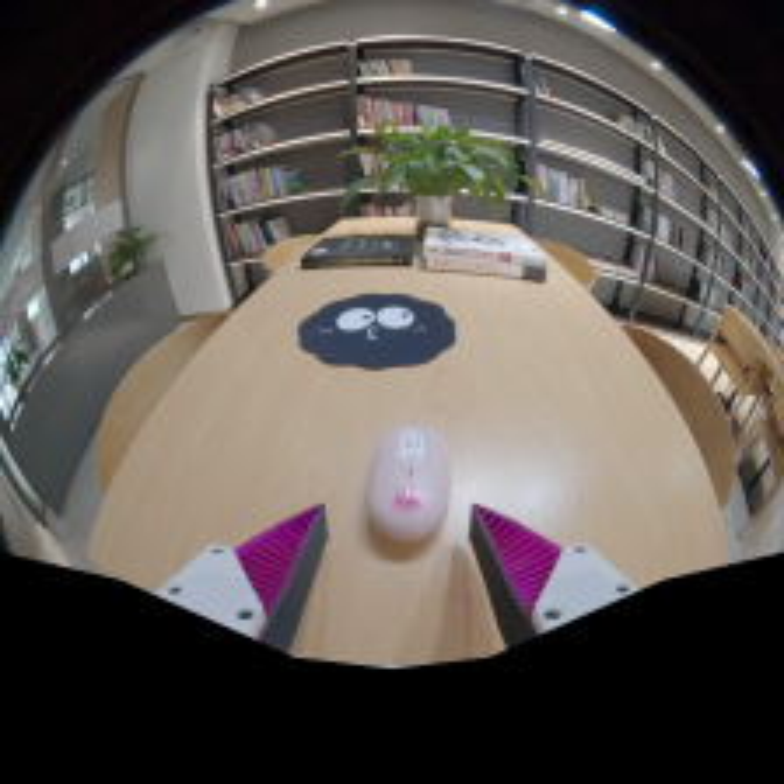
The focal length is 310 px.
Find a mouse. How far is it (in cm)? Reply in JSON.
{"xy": [411, 484], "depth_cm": 19.7}
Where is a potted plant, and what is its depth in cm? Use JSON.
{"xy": [428, 166], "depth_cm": 55.5}
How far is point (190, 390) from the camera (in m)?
0.33
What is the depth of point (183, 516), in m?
0.20
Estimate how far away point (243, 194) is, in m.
1.71
